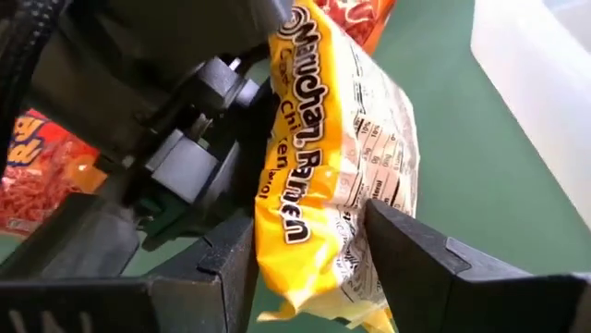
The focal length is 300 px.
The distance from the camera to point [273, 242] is 3.4 inches.
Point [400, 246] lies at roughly 3.1 inches from the camera.
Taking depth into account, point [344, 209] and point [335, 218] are 0.2 inches apart.
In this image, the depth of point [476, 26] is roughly 7.6 inches.
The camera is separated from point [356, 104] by 4.0 inches.
